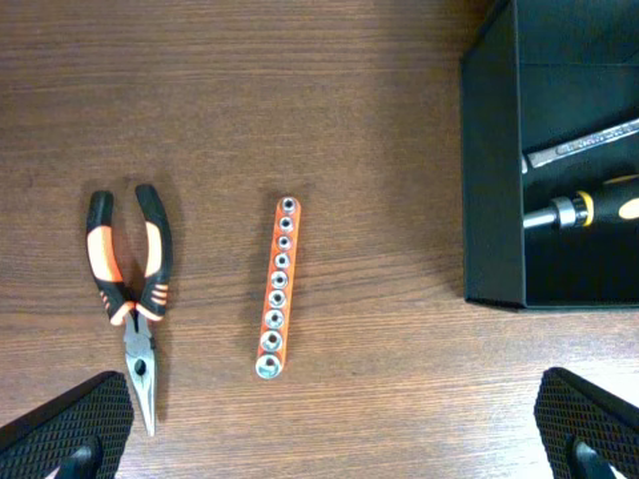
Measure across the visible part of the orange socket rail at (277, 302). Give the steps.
Physical size ~ 12.0 cm
Edge pixels: (268, 379), (291, 198)
Apparent size = sqrt((291 - 268)**2 + (379 - 198)**2) = 182 px
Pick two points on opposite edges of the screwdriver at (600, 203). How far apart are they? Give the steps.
Physical size ~ 2.4 cm
Edge pixels: (597, 188), (605, 222)
Apparent size = sqrt((605 - 597)**2 + (222 - 188)**2) = 35 px
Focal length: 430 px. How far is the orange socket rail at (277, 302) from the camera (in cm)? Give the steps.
Distance from the camera = focal length * physical size / apparent size = 430 * 12.0 / 182 = 28.4 cm
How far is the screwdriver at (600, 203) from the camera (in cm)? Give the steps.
Distance from the camera = focal length * physical size / apparent size = 430 * 2.4 / 35 = 29.5 cm
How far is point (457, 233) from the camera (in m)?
0.31
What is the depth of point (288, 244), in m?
0.29
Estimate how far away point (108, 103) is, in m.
0.31
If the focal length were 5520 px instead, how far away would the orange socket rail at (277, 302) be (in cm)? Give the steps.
Distance from the camera = focal length * physical size / apparent size = 5520 * 12.0 / 182 = 364.0 cm
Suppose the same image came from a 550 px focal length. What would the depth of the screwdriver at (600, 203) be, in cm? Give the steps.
Distance from the camera = focal length * physical size / apparent size = 550 * 2.4 / 35 = 37.7 cm
